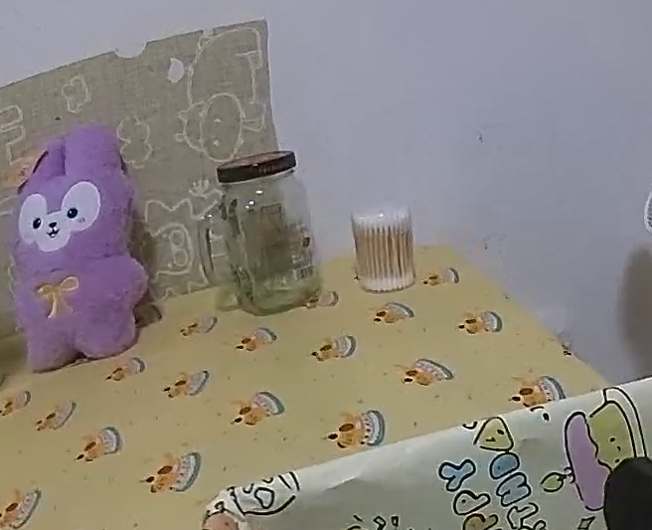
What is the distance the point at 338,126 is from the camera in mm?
657

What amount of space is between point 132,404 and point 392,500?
327mm

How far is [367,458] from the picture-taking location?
0.558 feet

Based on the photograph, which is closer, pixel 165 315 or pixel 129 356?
pixel 129 356

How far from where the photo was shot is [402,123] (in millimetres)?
666

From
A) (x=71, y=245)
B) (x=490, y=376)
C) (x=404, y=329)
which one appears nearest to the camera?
(x=490, y=376)

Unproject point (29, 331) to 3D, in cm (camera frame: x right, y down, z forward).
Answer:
(-28.8, 4.4, 54.3)

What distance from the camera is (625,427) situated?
0.18 m

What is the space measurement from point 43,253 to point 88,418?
17.9 cm

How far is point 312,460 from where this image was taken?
0.34 metres

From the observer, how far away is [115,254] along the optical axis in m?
0.56

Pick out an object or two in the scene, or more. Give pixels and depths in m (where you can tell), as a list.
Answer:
- glass jar [260, 234]
- cotton swab tub [382, 250]: 0.569 m
- yellow table [223, 398]: 0.430 m
- paper-lined storage box [460, 527]: 0.175 m
- purple plush [73, 255]: 0.535 m

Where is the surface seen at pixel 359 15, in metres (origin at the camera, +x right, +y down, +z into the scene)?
(0.022, -0.272, 0.626)

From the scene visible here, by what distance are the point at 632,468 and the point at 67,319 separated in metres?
0.53

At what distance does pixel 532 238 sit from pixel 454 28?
0.28 m

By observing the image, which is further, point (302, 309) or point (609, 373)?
point (609, 373)

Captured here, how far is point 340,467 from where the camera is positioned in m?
0.17

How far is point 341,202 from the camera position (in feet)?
2.23
